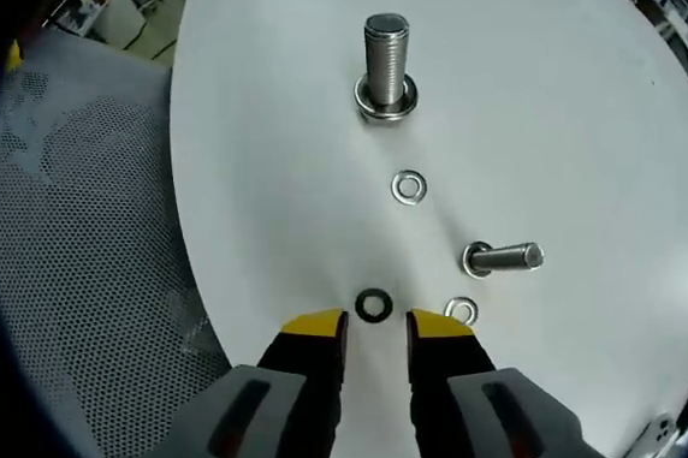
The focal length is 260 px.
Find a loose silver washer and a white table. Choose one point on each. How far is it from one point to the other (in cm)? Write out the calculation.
Loose silver washer: pixel (409, 188), depth: about 14.1 cm
White table: pixel (563, 93), depth: about 15.5 cm
Difference in the image plane: about 16.9 cm
Depth difference = 15.5 - 14.1 = 1.4 cm
Distance = sqrt(difference in the image plane^2 + depth difference^2) = sqrt(16.9^2 + 1.4^2) = 17.0 cm
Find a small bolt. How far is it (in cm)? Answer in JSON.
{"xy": [503, 259], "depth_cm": 8.7}
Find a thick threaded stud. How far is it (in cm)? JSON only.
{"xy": [386, 57], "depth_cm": 10.0}
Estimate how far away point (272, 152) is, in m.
0.152
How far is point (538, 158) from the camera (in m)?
0.142
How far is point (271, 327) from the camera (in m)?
0.125
